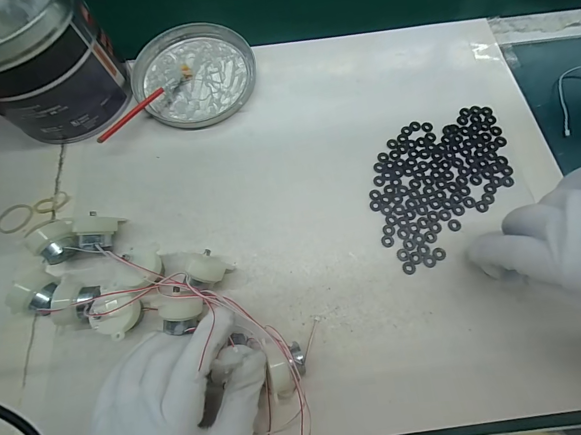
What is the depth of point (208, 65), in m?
0.300
